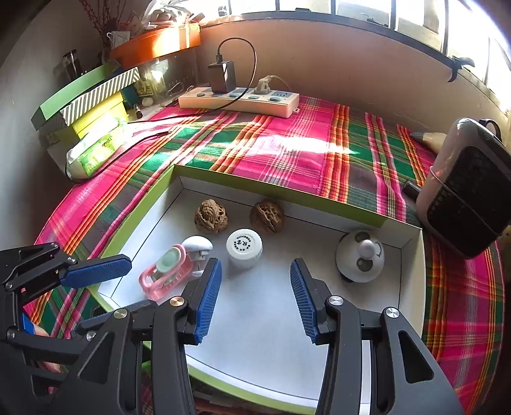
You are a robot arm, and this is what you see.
When the white bottle at x=244, y=247 and the white round gadget are slid together sideways, which edge of the white bottle at x=244, y=247 makes contact, right or left?
Answer:
right
With x counting up from the image's left edge, would assigning the white bottle at x=244, y=247's x to the white round gadget by mistake give an x that is too large or too small?
Answer:
too small
